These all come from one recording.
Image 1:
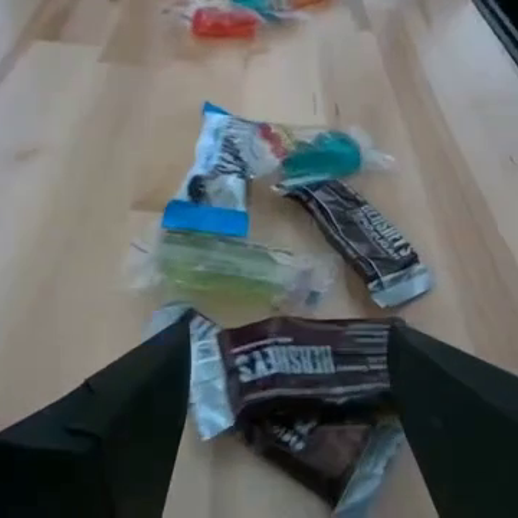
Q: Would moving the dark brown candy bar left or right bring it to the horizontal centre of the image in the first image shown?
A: left
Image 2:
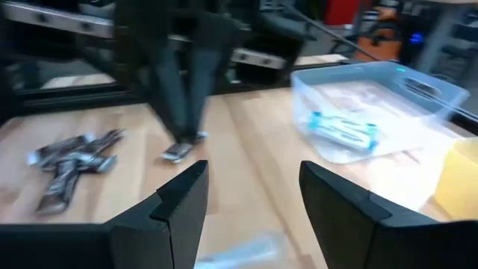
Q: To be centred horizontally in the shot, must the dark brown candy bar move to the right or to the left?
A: right
